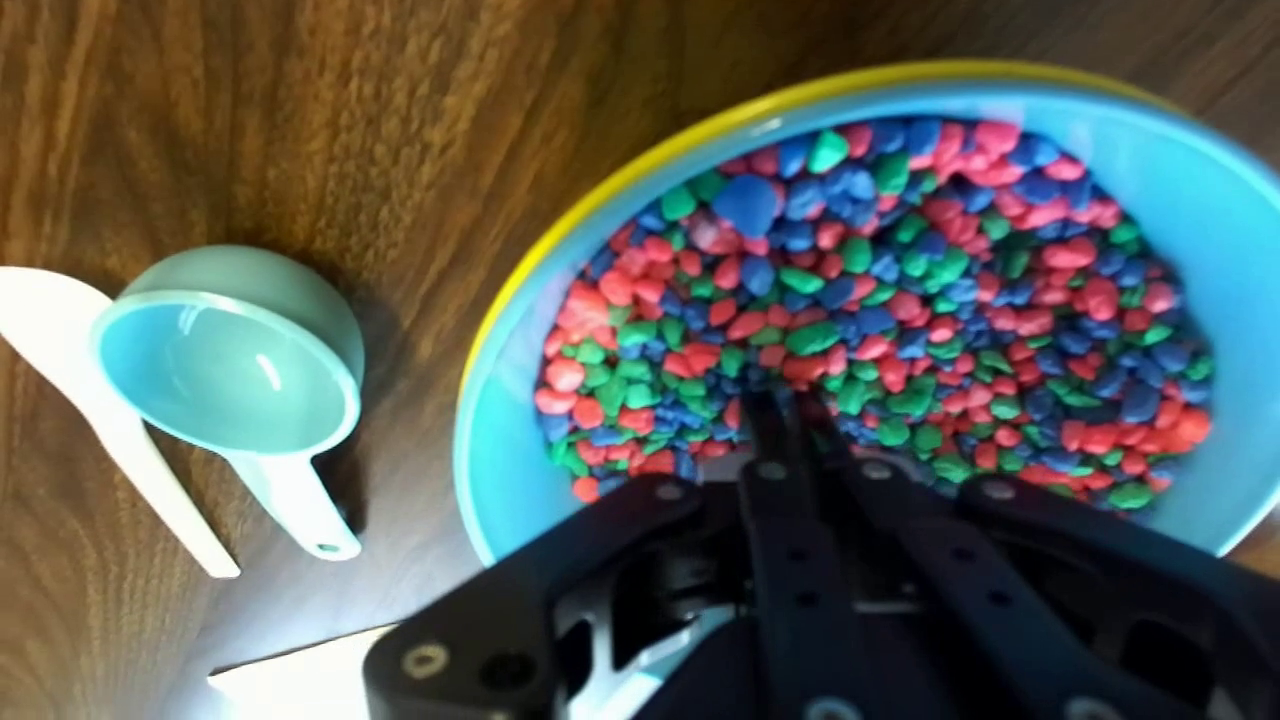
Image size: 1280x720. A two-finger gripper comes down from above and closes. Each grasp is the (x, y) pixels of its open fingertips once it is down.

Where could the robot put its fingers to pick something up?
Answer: [[93, 285], [376, 246]]

